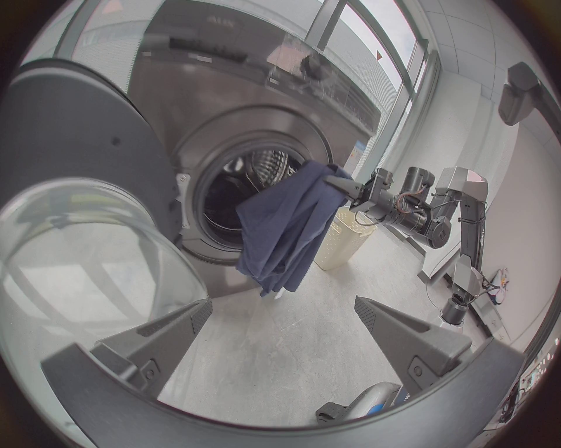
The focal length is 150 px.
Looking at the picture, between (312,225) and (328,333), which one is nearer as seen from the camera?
(312,225)

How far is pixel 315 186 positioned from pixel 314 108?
0.547 ft

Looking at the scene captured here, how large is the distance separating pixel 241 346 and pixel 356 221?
1.027m

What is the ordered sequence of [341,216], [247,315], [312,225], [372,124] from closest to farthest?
[312,225]
[372,124]
[247,315]
[341,216]

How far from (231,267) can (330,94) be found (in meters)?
0.538

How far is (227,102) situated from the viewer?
0.638 ft

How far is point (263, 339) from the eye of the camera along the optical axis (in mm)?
504

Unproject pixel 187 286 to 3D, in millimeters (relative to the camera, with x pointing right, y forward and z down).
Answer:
(-119, 166, 81)

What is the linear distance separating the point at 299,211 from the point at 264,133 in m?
0.167

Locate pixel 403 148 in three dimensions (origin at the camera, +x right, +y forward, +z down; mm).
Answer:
(1599, 1507, -983)

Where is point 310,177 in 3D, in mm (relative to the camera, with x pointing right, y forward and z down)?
(57, 278, -88)

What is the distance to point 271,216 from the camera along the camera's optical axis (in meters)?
0.295

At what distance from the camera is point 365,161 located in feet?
5.938

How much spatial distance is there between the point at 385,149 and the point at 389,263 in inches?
56.05

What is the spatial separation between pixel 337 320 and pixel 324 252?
0.399m

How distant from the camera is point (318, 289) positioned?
799mm

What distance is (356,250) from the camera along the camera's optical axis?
987mm

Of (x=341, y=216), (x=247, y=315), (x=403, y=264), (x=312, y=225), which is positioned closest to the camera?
(x=312, y=225)

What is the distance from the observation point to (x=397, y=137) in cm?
149.8

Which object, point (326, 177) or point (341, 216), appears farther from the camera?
point (341, 216)

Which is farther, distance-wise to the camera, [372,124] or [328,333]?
[328,333]

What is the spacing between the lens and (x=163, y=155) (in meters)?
0.148

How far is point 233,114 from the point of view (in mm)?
216
